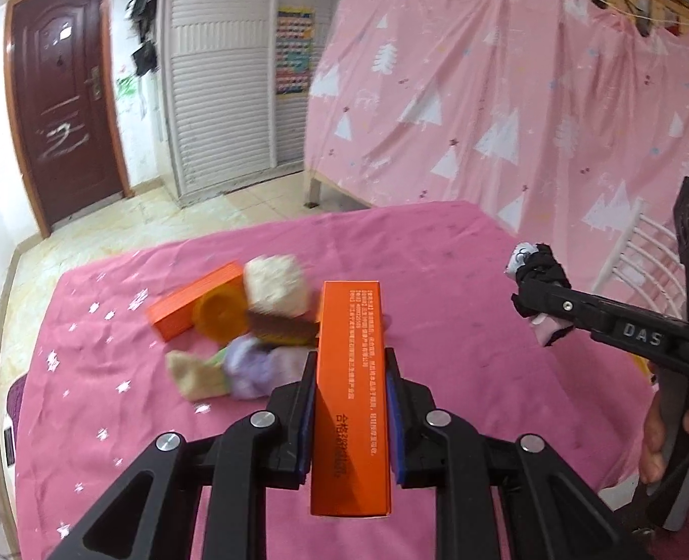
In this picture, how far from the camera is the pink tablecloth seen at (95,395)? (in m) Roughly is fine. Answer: 0.17
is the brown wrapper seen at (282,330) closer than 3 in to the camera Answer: no
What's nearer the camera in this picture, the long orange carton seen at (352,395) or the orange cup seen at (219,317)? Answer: long orange carton
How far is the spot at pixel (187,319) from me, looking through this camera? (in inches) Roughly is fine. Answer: 9
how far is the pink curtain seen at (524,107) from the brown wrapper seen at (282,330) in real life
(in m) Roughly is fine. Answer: 1.15
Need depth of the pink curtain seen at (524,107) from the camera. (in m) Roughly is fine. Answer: 0.85
